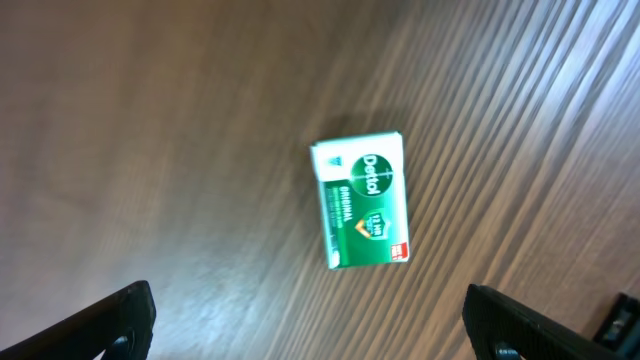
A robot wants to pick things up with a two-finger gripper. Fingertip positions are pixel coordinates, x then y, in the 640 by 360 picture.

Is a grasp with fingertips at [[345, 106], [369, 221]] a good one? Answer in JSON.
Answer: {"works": false, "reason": "finger_hits_object"}

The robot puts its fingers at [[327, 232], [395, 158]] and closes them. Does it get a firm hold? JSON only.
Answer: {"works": false, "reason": "too_narrow"}

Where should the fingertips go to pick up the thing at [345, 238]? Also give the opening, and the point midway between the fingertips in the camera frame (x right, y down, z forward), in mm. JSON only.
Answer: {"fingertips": [[305, 201], [417, 190]], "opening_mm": 78, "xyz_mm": [31, 12, 227]}

